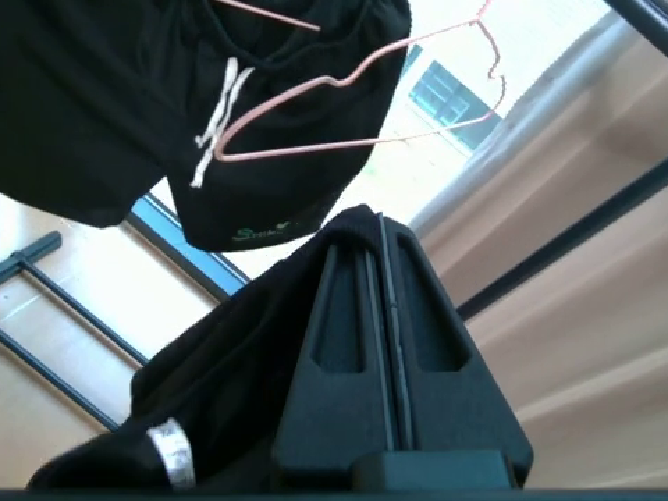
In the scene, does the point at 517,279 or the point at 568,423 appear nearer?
the point at 517,279

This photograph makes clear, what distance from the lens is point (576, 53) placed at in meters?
0.550

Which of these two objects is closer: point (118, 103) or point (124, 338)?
point (118, 103)

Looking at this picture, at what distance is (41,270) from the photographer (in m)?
1.155

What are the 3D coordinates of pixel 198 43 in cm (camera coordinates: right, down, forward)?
(-13.1, -20.1, 43.9)

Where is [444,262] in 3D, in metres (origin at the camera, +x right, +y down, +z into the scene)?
(0.187, 0.020, 0.765)

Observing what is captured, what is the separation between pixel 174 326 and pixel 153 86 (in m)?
0.938

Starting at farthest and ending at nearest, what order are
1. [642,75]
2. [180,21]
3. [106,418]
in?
1. [106,418]
2. [642,75]
3. [180,21]

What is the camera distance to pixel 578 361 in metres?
0.726

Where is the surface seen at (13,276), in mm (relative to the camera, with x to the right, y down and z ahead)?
(-803, 65, 1132)

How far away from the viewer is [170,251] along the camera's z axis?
1367 millimetres

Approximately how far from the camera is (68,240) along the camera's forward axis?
49.57 inches

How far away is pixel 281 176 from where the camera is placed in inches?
25.41

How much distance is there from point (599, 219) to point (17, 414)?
45.74 inches

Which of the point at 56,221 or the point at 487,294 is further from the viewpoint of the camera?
the point at 56,221

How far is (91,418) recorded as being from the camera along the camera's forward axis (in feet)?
3.455

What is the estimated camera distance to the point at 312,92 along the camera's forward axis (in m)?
0.564

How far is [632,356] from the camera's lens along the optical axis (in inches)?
26.43

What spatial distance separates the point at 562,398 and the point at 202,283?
1.009 meters

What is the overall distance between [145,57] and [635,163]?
586mm

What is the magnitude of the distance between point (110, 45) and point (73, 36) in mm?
31

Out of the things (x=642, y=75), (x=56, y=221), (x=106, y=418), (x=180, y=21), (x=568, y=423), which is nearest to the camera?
(x=180, y=21)

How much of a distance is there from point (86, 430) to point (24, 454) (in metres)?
0.122
